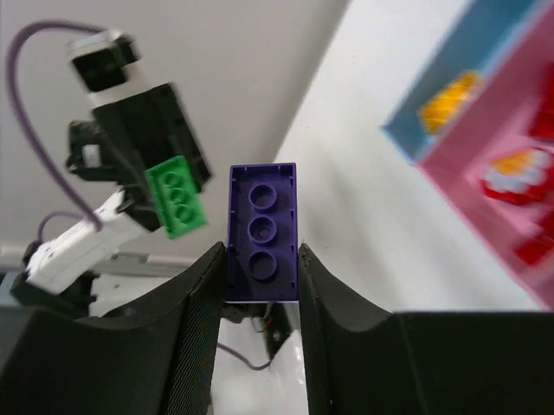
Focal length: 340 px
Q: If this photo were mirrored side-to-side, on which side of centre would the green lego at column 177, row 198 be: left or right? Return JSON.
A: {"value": "right"}
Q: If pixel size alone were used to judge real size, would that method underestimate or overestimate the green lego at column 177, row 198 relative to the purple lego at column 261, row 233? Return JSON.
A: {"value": "underestimate"}
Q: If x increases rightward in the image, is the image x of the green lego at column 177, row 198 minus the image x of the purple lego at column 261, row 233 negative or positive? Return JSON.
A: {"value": "negative"}
